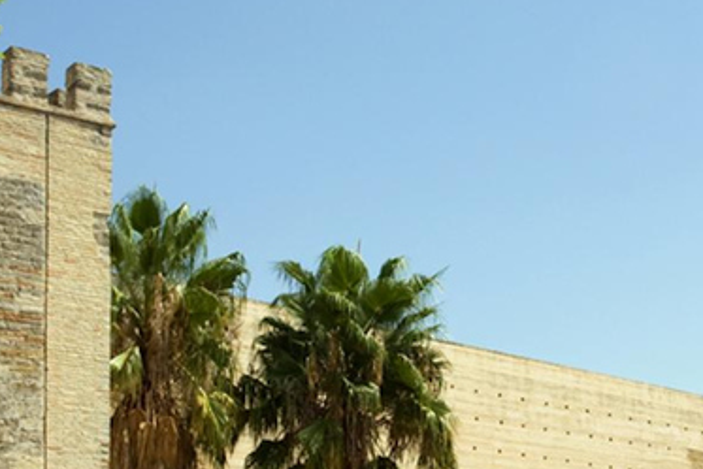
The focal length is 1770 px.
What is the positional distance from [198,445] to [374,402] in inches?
89.8

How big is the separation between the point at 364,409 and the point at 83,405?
3976 mm

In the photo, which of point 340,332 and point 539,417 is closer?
point 340,332

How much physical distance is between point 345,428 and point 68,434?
4043 mm

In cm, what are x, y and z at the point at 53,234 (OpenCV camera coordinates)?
(-304, 1, 1831)

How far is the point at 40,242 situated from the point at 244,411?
4.76 metres

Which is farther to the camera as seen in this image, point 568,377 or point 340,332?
point 568,377

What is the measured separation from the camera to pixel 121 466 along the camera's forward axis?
67.2ft

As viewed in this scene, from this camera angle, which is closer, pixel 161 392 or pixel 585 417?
pixel 161 392

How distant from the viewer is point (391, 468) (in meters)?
21.0

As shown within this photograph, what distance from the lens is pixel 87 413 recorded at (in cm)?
1825

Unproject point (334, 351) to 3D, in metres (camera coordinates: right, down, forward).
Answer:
(-0.20, 1.40, 21.23)

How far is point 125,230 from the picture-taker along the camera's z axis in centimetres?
2122

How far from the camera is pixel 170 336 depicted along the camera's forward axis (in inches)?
820

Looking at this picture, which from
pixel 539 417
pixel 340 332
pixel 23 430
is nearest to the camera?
pixel 23 430

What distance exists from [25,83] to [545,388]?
14.0m

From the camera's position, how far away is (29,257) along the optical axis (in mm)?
18091

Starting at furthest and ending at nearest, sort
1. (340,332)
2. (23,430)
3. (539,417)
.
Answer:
(539,417), (340,332), (23,430)

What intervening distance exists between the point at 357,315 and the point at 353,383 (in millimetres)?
881

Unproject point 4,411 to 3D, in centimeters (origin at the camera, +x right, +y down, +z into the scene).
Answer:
(-342, 176, 1766)

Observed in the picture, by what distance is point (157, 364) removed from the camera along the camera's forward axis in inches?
814

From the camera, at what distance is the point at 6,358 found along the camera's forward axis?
17.8 meters

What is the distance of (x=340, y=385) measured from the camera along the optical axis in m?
20.9
